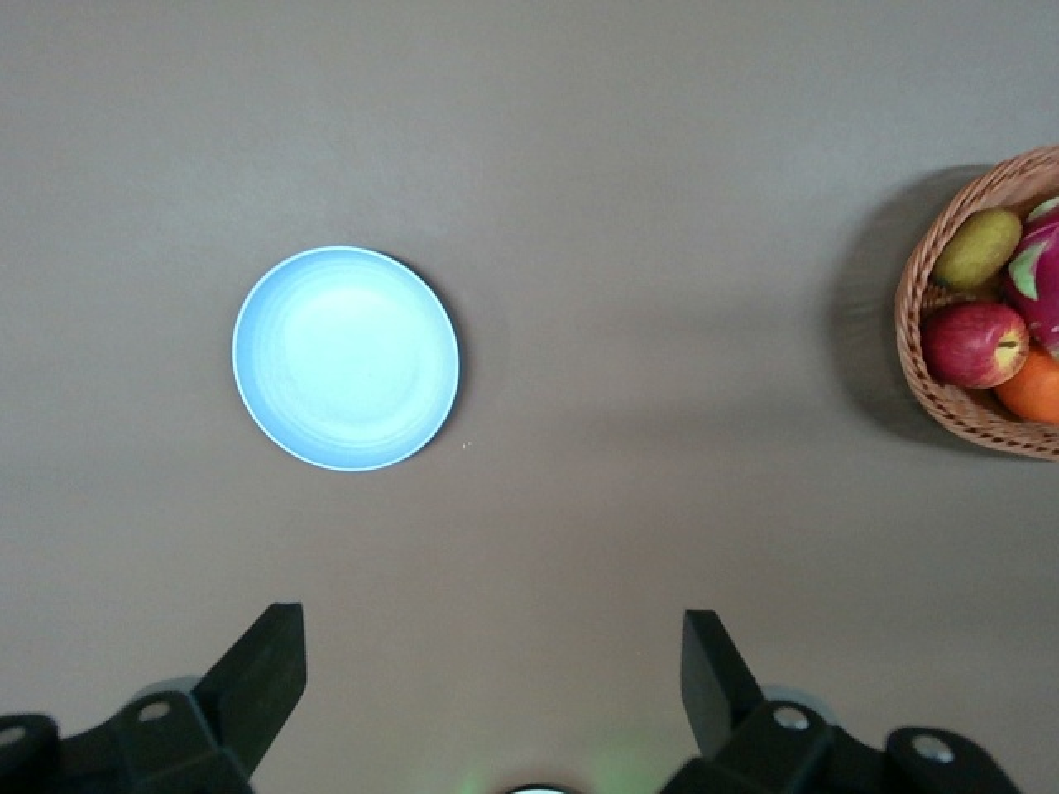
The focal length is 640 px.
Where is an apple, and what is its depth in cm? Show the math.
Location: (977, 343)
Opposite edges: (974, 303), (974, 387)
Size in pixels = 387 - 303 = 84 px
Actual size: about 6.8 cm
Depth = focal length * actual size / size in pixels = 640 * 6.8 / 84 = 51.8 cm
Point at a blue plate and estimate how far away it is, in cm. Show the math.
Location: (343, 343)
Opposite edges: (234, 358), (457, 358)
Size in pixels = 457 - 234 = 223 px
Actual size: about 19.8 cm
Depth = focal length * actual size / size in pixels = 640 * 19.8 / 223 = 56.8 cm
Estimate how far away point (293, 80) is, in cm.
53.3
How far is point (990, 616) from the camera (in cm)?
63.7
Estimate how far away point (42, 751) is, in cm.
9.5
